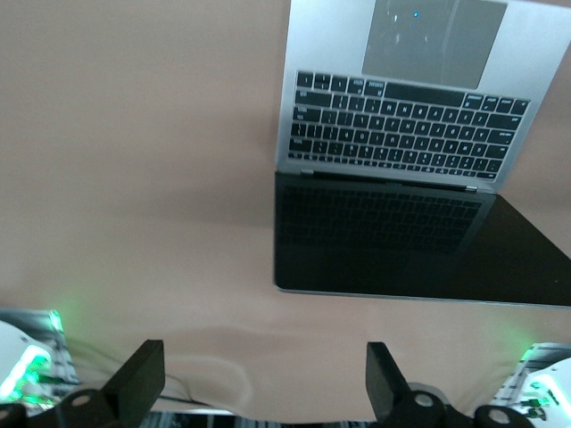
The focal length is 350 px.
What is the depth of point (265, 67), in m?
0.372
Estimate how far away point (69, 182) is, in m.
0.426
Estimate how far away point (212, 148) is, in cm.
41.5
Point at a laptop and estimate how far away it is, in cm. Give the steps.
Location: (405, 122)
Edge pixels: (277, 152), (517, 152)
Size in the image = 517 - 277 = 240 px
Actual size ≈ 30.1 cm
Distance from the camera = focal length · actual size / size in the image = 350 · 30.1 / 240 = 43.9 cm
